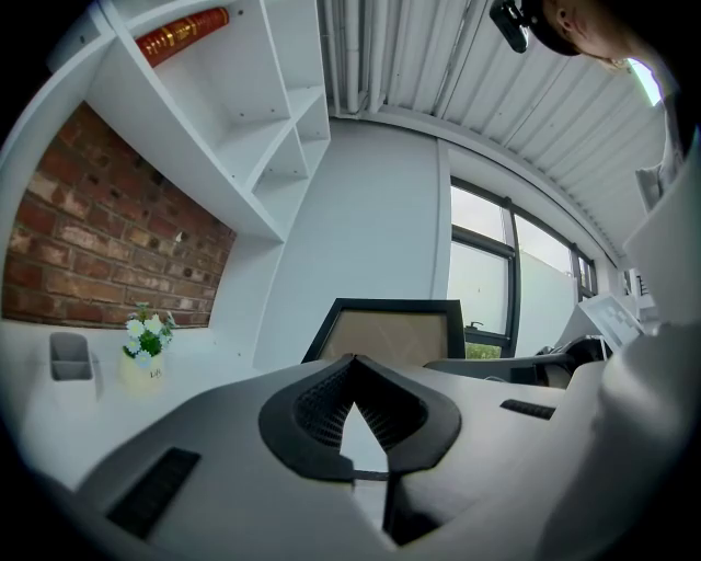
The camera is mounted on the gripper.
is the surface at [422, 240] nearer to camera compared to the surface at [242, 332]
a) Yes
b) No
b)
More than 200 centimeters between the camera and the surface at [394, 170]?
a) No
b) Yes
a)
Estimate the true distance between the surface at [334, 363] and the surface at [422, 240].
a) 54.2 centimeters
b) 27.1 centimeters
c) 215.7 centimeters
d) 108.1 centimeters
d)
